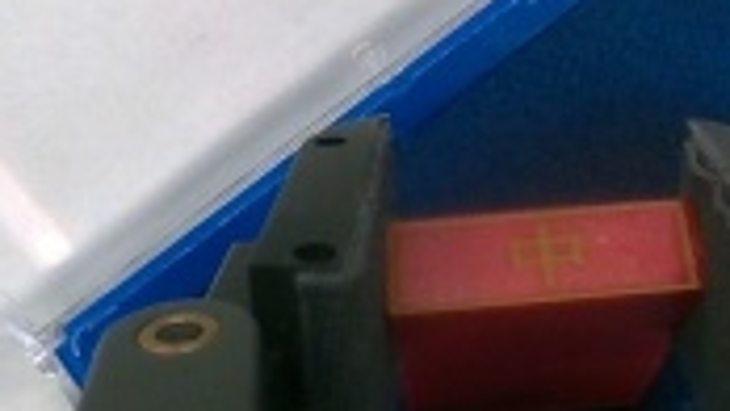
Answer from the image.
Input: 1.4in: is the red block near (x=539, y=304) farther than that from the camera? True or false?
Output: true
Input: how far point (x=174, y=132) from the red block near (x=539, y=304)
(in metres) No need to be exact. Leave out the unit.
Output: 0.10
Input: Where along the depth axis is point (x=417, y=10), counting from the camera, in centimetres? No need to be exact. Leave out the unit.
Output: 17
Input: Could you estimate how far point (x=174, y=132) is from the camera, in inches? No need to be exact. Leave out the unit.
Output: 7
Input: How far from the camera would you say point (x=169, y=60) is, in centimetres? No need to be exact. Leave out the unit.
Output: 18
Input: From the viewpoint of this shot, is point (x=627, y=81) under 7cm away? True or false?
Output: false
